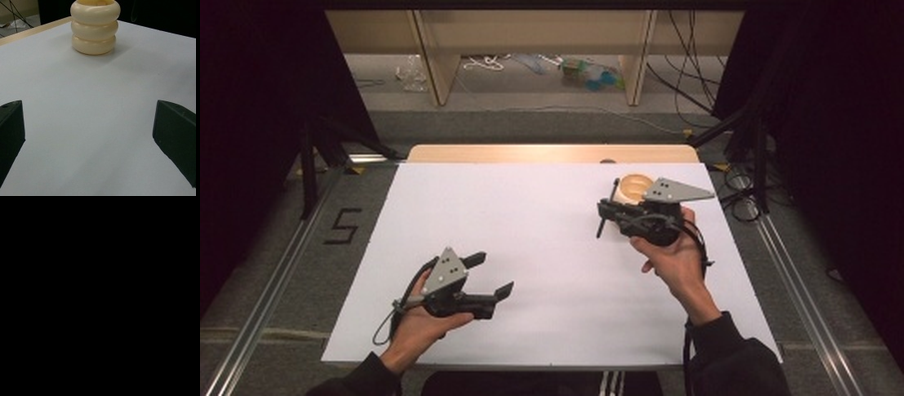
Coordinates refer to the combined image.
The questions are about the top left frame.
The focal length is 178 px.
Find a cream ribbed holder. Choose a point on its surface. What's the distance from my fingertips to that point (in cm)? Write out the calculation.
Where the fingertips would meet: at (90, 109), depth ≈ 11.4 cm
Cream ribbed holder: at (94, 27), depth ≈ 35.3 cm
Ahead = object depth - fingertip depth = 35.3 - 11.4 = 23.9 cm
Right of the fingertips ≈ 2.9 cm
Down from the fingertips ≈ -14.9 cm
Total distance = √(ahead² + right² + down²) = √(23.9² + 2.9² + (-14.9)²) = 28.3 cm
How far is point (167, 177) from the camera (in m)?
0.187
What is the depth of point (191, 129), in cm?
7.5
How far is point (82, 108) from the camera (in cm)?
26.8
